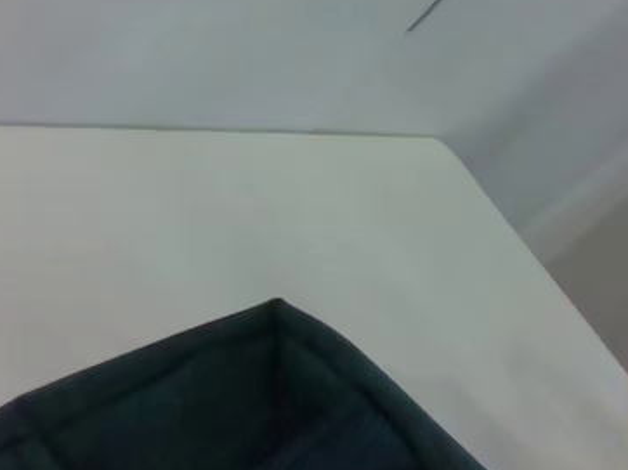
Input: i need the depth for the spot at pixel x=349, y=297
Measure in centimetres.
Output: 62.4
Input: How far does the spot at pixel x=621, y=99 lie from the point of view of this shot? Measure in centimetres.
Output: 107.9
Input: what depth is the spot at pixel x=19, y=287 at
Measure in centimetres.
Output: 44.5
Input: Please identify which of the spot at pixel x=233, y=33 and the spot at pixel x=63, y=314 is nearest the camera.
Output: spot at pixel x=63, y=314
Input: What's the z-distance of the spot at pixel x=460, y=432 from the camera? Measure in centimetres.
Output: 60.5
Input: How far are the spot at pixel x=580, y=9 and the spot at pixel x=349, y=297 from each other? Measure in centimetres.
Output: 32.8
